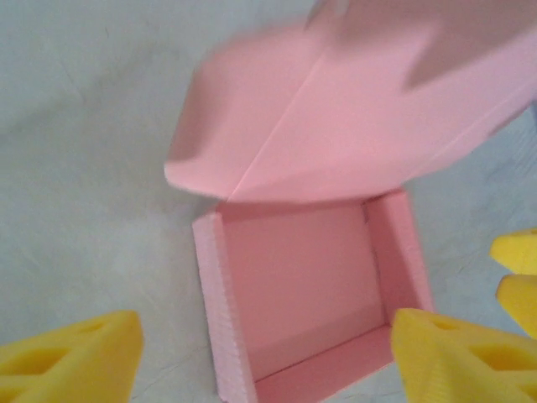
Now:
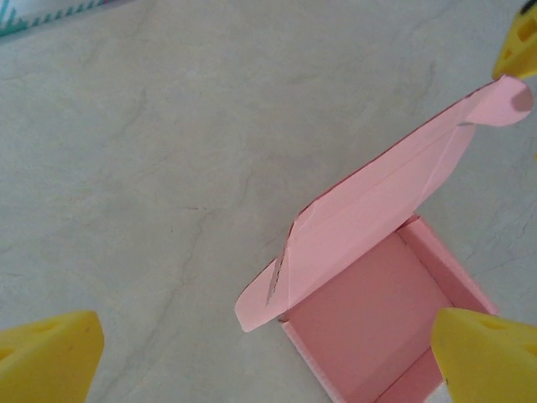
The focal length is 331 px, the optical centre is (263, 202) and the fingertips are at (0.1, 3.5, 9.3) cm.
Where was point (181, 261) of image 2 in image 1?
[98, 75]
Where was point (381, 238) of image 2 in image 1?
[353, 190]
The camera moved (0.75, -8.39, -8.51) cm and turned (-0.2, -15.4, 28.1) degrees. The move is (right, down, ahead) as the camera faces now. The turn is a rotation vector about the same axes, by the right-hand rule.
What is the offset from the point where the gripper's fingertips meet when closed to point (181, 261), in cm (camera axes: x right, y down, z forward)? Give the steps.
In image 1: (98, 75)
Lens distortion: small
Without the rotation = (98, 75) rotated by (0.2, 15.4, -28.1) degrees = (160, 150)
Disparity in y = 150 - 261 = -111 px
Pixels from centre = 150 - 202 = -52 px
Depth = (focal length * move down - pixels from centre * move ahead) / disparity = (331 * (-8.39) - (-52) * (-8.51)) / (-111) = (-2777.09 - 442.52) / (-111) = -3219.61 / (-111) = 29.0 cm
Right of the camera = (x - centre x) * depth / focal length = (181 - 263) * 29.0 / 331 = -7.2 cm
Down from the camera = (y - centre y) * depth / focal length = (261 - 202) * 29.0 / 331 = 5.2 cm
From the fingertips = (right, down, depth) - fingertips = (-7.2, 5.2, 29.0) - (0.1, 3.5, 9.3) = (-7.3, 1.7, 19.7) cm
Between the fingers? no
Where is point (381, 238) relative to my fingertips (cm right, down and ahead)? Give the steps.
In image 1: (353, 190)
Lens distortion: small
Without the rotation = (353, 190) rotated by (0.2, 15.4, -28.1) degrees = (436, 119)
Disparity in y = 119 - 238 = -119 px
Pixels from centre = 119 - 202 = -83 px
Depth = (focal length * move down - pixels from centre * move ahead) / disparity = (331 * (-8.39) - (-83) * (-8.51)) / (-119) = (-2777.09 - 706.33) / (-119) = -3483.42 / (-119) = 29.3 cm
Right of the camera = (x - centre x) * depth / focal length = (381 - 263) * 29.3 / 331 = 10.4 cm
Down from the camera = (y - centre y) * depth / focal length = (238 - 202) * 29.3 / 331 = 3.2 cm
From the fingertips = (right, down, depth) - fingertips = (10.4, 3.2, 29.3) - (0.1, 3.5, 9.3) = (10.3, -0.3, 20.0) cm
Between the fingers? no
